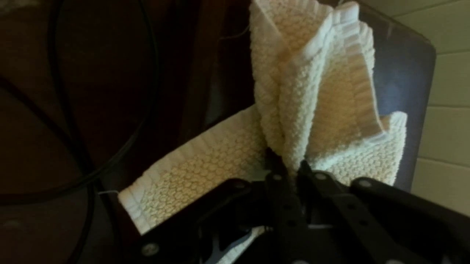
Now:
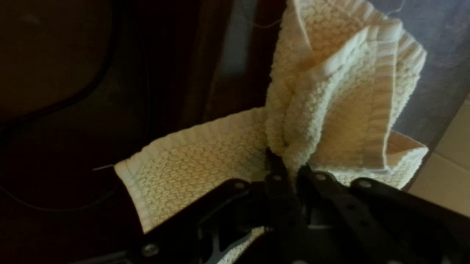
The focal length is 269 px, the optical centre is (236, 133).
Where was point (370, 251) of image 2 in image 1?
on the gripper
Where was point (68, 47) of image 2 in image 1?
[44, 241]
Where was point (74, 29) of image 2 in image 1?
[51, 224]
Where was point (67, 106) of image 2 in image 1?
out of view
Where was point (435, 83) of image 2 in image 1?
hidden
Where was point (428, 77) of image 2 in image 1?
hidden
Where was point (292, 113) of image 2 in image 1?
moved
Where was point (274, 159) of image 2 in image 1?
on the gripper
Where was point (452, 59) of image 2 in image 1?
hidden
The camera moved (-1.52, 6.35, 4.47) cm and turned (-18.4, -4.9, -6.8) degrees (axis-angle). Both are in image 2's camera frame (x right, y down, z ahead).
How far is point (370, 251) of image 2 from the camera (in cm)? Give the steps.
Match in image 1: it moves with the camera, so can't triangulate
Estimated depth ≈ 7.5 cm
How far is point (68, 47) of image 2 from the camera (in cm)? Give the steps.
Match in image 1: (44, 241)
Lens distortion: small
Without the rotation = (44, 241) rotated by (18.4, 4.9, 6.8) degrees = (81, 127)
Parallax in y = 127 − 47 = 80 px
Pixels from centre = 127 − 133 = -6 px
Depth = (focal length × move down − pixels from centre × move ahead) / parallax = (269 × 6.35 − (-6) × 4.47) / 80 = (1708.15 − (-26.82)) / 80 = 1734.97 / 80 = 21.7 cm
